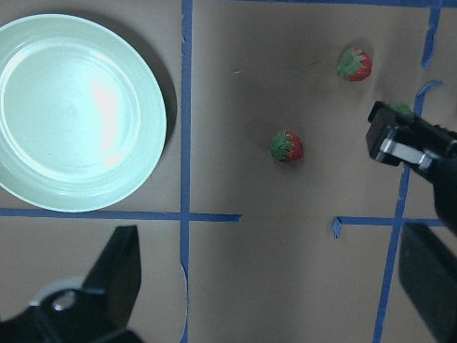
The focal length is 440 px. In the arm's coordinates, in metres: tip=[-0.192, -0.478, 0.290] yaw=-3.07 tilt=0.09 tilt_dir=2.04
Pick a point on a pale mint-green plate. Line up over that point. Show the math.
Pale mint-green plate: at (60, 102)
Where the gripper would land: (245, 87)
Gap right in the image ≈ -0.184 m
Gap up in the image ≈ -0.010 m
Image right, in the arm's axes = (cos(yaw), sin(yaw)) = (cos(-3.07), sin(-3.07)) = (-0.997, -0.072)
Image up, in the arm's axes = (-sin(yaw), cos(yaw)) = (0.072, -0.997)
Move = gap right × image right + gap up × image up = -0.184 × (-0.997, -0.072) + (-0.010) × (0.072, -0.997) = (0.183, 0.023) m
Target = tip + move = (-0.192, -0.478) + (0.183, 0.023) = (-0.009, -0.455) m
Distance to move = √(0.183² + 0.023²) = 0.184 m
Lined up to begin with (within 0.02 m)? 0.184 ≥ 0.02, so no
